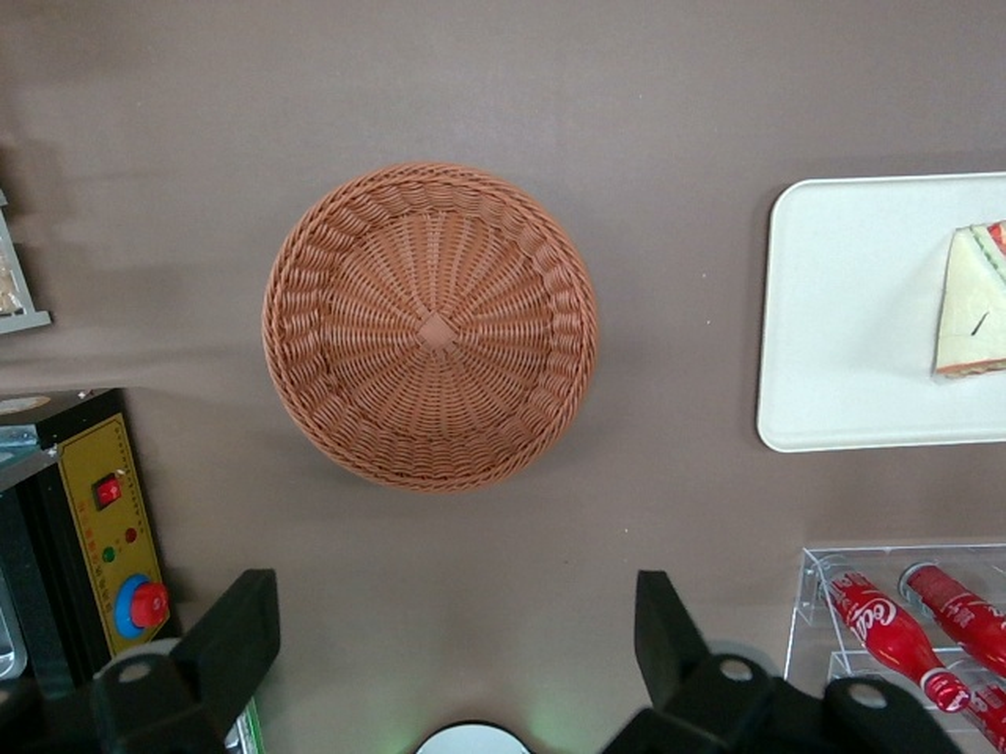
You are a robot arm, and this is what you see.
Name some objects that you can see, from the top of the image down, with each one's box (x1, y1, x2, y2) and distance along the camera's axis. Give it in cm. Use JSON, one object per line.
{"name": "round wicker basket", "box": [263, 163, 597, 492], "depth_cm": 57.9}
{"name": "white rectangular tray", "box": [758, 173, 1006, 452], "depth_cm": 58.3}
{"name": "cake slice", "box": [935, 221, 1006, 377], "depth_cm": 56.5}
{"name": "black and yellow machine", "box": [0, 390, 179, 697], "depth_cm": 51.8}
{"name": "white round object", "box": [0, 396, 50, 415], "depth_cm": 55.3}
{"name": "clear plastic bin", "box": [784, 544, 1006, 754], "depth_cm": 69.4}
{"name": "red bottle", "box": [821, 558, 970, 712], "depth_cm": 55.7}
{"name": "red bottle", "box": [899, 562, 1006, 675], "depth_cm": 57.2}

